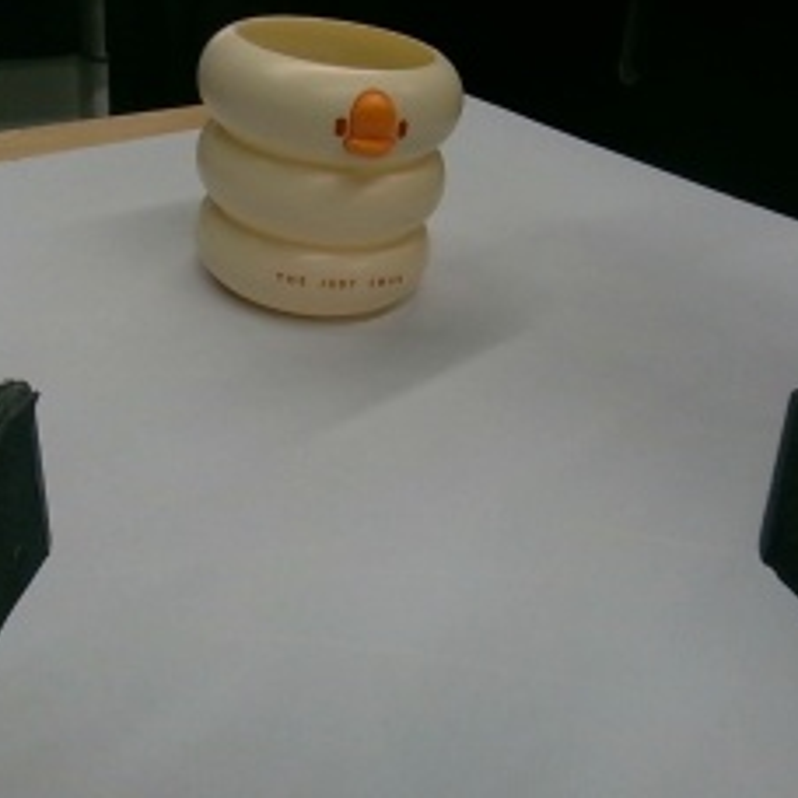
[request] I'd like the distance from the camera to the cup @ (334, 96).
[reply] around 25.5 cm
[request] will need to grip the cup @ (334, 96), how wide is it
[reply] around 9.7 cm
